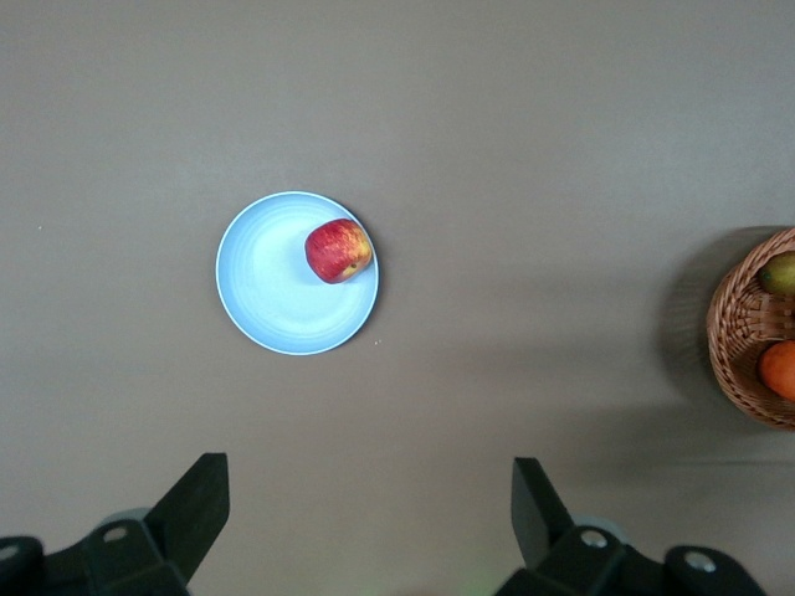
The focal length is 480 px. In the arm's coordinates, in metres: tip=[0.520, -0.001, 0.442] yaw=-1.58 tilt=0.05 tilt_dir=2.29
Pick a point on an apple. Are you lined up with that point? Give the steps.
Apple: at (338, 247)
Going straight down, the gripper lands at: (407, 309)
Error right in the picture ≈ -0.072 m
Error up in the picture ≈ 0.078 m
Picture right, in the arm's axes = (cos(yaw), sin(yaw)) = (cos(-1.58), sin(-1.58)) = (-0.009, -1.000)
Picture up, in the arm's axes = (-sin(yaw), cos(yaw)) = (1.000, -0.009)
Move = error right × picture right + error up × picture up = -0.072 × (-0.009, -1.000) + 0.078 × (1.000, -0.009) = (0.079, 0.071) m
Goal = tip + move = (0.520, -0.001) + (0.079, 0.071) = (0.599, 0.070) m
Length of the move = √(0.079² + 0.071²) = 0.106 m
Lined up (within 0.02 m)? 0.106 ≥ 0.02, so no
